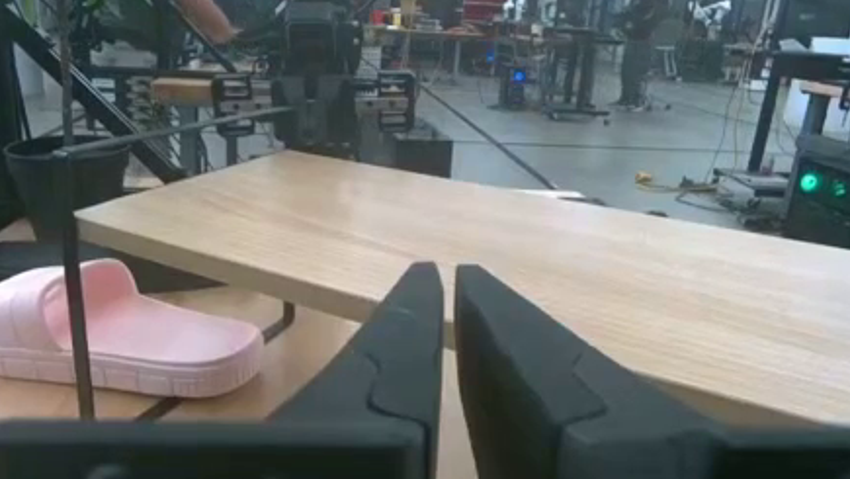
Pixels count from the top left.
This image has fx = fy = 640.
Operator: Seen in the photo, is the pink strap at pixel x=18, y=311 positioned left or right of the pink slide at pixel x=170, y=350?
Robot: Left
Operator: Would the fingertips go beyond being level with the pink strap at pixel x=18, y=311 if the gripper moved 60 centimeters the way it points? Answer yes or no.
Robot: Yes
